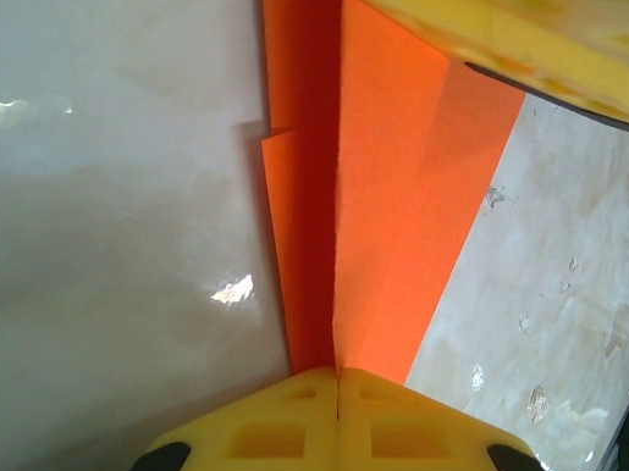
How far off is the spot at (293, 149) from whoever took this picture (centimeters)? 8.1
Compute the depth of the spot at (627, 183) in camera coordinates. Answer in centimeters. 23.1
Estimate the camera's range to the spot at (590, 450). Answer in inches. 9.9
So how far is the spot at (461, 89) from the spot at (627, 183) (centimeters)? 16.9
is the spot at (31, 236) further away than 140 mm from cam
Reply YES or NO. NO
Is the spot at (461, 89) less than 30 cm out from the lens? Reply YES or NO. YES
